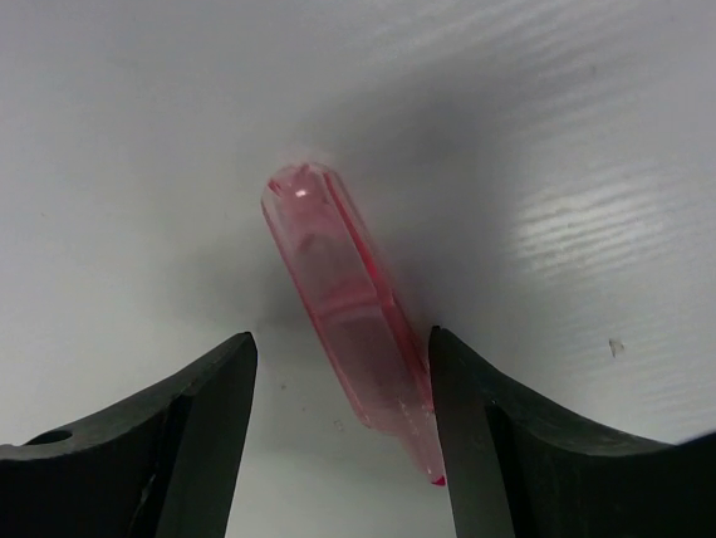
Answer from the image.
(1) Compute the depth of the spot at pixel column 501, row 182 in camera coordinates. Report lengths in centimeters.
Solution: 12.9cm
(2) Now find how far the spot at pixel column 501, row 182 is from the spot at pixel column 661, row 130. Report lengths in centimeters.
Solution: 3.9cm
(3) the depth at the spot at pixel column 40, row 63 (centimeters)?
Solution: 13.1cm
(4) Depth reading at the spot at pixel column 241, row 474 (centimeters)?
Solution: 19.2cm
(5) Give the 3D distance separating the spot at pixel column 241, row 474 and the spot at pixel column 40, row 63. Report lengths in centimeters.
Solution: 15.3cm
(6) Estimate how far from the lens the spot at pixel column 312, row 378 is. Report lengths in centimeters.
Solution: 16.6cm
